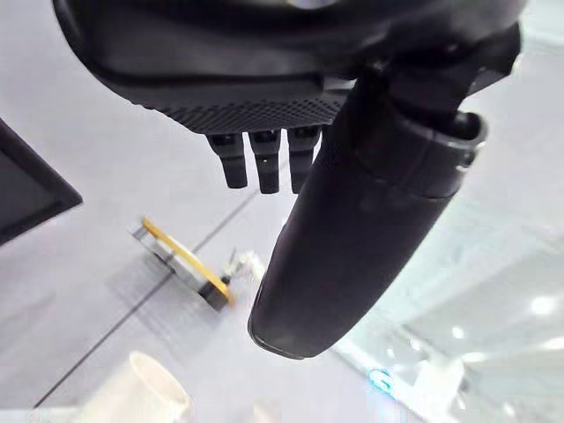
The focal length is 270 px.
[request] What's the z-distance of the spot at (68, 273) from the camera?
[reply] Around 65.9 cm.
[request] What's the z-distance of the spot at (189, 107) from the camera?
[reply] Around 6.0 cm.
[request] What's the z-distance of the spot at (214, 381) from the camera?
[reply] Around 55.8 cm.
[request] What's the z-distance of the spot at (181, 34) from the camera?
[reply] Around 4.2 cm.
[request] What's the z-distance of the spot at (362, 305) from the camera?
[reply] Around 7.7 cm.
[request] What's the z-distance of the spot at (90, 324) from the camera?
[reply] Around 60.3 cm.
[request] I need to know if the spot at (67, 263) is closer than 100 cm to the camera. True or false?
[reply] True
[request] how far away is the spot at (362, 305) from the spot at (189, 107)
[reply] That's roughly 6.8 cm.
